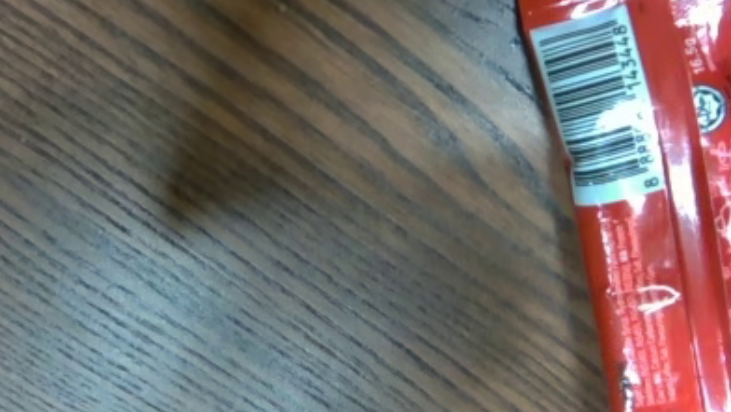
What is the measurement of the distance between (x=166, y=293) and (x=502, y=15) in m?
0.09

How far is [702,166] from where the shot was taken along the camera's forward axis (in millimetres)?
115

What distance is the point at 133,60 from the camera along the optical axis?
11.4cm

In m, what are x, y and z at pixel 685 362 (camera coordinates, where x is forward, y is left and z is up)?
(0.124, -0.063, -0.031)

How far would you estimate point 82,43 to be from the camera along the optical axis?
4.45 inches

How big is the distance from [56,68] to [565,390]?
0.13 metres

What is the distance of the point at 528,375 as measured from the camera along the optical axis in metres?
0.14

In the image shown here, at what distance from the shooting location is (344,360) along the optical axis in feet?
0.45

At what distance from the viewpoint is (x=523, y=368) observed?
13.6 centimetres

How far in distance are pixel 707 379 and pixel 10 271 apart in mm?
149

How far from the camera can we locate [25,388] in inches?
5.47

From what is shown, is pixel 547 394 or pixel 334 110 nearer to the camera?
pixel 334 110

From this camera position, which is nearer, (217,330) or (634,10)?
(634,10)

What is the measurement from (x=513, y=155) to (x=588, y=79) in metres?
0.02

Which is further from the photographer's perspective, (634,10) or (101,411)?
(101,411)

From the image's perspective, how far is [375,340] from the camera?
134 millimetres

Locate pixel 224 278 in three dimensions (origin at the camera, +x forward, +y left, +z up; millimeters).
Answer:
(129, 31, -16)

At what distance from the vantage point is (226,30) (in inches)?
4.43

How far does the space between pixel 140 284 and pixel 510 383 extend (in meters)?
0.09

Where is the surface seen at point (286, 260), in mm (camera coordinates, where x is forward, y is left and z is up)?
(128, 17, -12)
